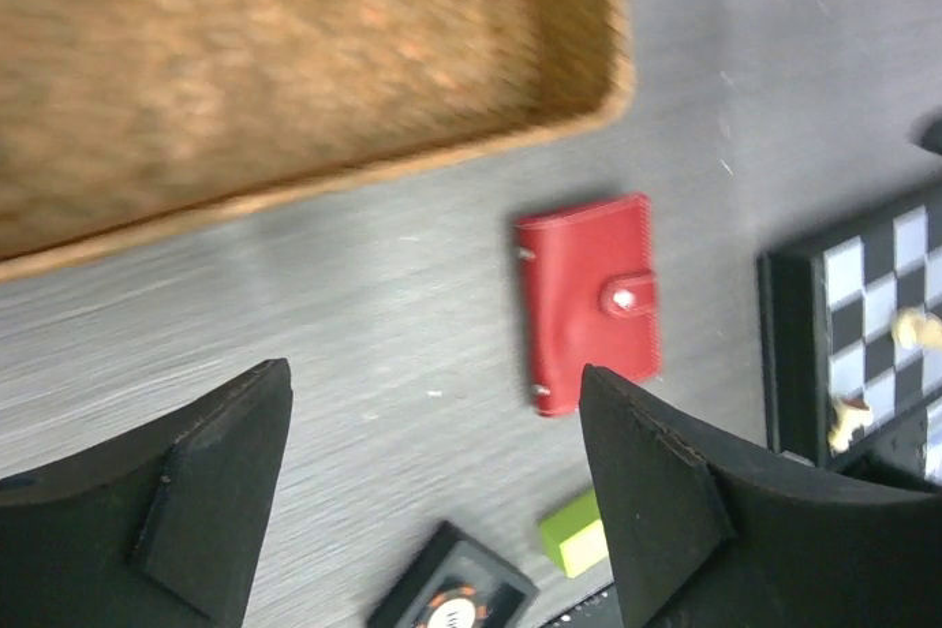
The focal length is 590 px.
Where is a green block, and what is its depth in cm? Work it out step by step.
Position in the image: (569, 529)
Edge pixels: (561, 508), (595, 562)
Size in the image = √((595 − 561)² + (562 − 508)²) = 64 px
Real size ≈ 3.4 cm
Depth = focal length × real size ÷ size in the image = 590 × 3.4 ÷ 64 = 31.3 cm
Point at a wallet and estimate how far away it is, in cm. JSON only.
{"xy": [586, 245], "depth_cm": 29.6}
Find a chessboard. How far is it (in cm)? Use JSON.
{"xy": [923, 255], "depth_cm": 40.2}
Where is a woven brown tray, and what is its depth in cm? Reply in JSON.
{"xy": [108, 108], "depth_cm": 21.4}
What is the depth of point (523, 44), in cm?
28.1
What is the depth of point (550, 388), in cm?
30.6
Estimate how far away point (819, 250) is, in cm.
36.2
